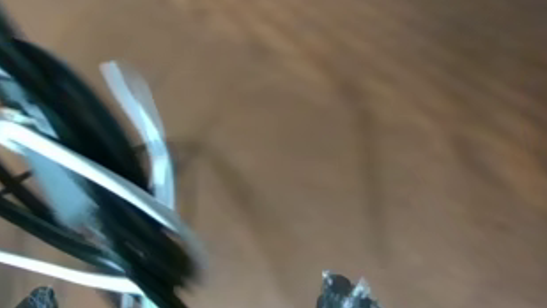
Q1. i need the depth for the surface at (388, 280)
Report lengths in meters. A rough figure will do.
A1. 0.30

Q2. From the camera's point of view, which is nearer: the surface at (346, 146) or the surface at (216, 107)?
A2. surface at (346, 146)

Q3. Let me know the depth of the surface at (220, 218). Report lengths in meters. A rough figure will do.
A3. 0.36

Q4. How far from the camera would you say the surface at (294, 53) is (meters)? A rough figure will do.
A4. 0.39

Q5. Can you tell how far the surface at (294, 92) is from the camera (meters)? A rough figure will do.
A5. 0.38

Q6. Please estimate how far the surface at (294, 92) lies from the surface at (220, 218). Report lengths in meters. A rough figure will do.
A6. 0.09

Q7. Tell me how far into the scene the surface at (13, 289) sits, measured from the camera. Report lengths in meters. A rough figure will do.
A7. 0.42

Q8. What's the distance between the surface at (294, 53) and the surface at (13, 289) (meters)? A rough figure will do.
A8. 0.28

